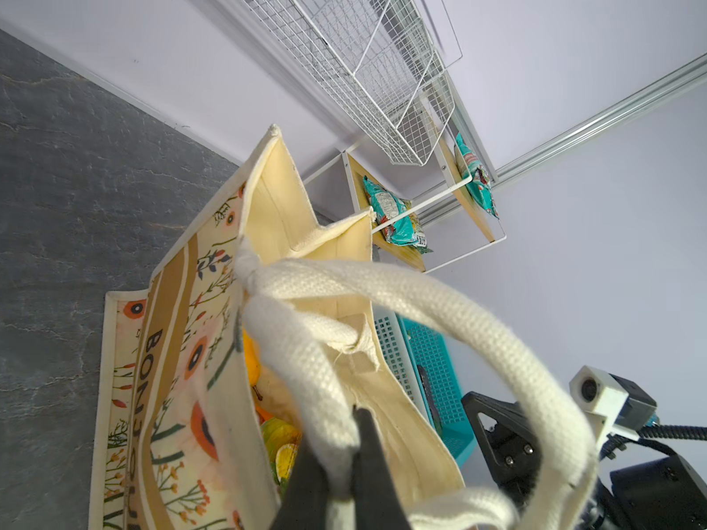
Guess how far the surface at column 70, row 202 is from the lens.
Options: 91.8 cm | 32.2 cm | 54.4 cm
32.2 cm
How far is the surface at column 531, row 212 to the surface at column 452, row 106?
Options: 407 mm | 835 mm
407 mm
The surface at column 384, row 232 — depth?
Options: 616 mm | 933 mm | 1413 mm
616 mm
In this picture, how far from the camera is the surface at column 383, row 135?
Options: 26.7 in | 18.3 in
18.3 in
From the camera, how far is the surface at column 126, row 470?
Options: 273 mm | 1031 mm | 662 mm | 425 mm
273 mm
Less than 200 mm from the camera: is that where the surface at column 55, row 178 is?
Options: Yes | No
No
